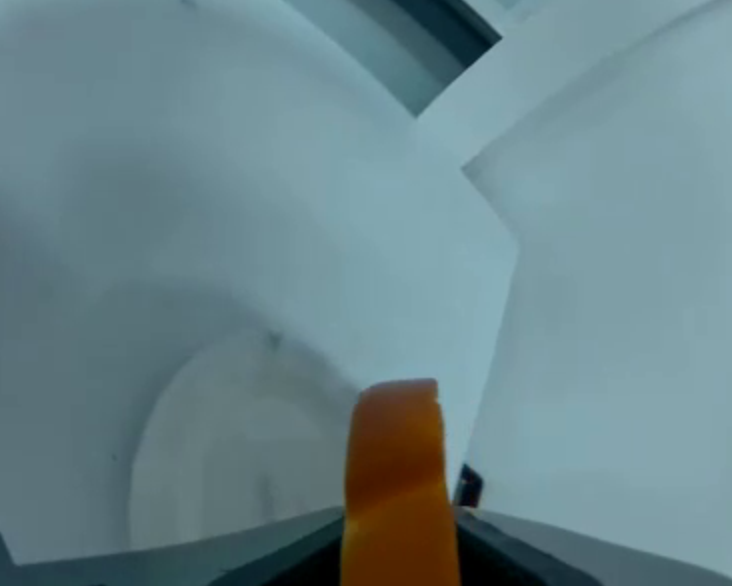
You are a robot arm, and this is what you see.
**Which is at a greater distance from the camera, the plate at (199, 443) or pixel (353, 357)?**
pixel (353, 357)

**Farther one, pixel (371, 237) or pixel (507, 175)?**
Pixel (507, 175) is further away.

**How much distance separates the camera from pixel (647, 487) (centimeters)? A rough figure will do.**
Maybe 50 centimetres.

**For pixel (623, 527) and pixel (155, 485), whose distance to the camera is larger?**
Pixel (623, 527) is more distant.

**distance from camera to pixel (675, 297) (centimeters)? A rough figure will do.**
About 40 centimetres.

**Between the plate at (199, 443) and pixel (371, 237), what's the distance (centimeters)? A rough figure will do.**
About 20 centimetres apart.

